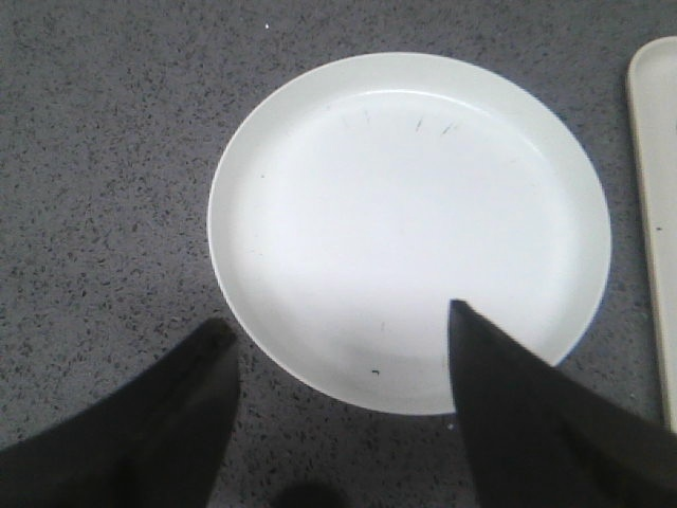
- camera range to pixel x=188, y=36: 32 centimeters
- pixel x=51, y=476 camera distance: 6 centimeters
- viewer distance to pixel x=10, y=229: 26 centimeters
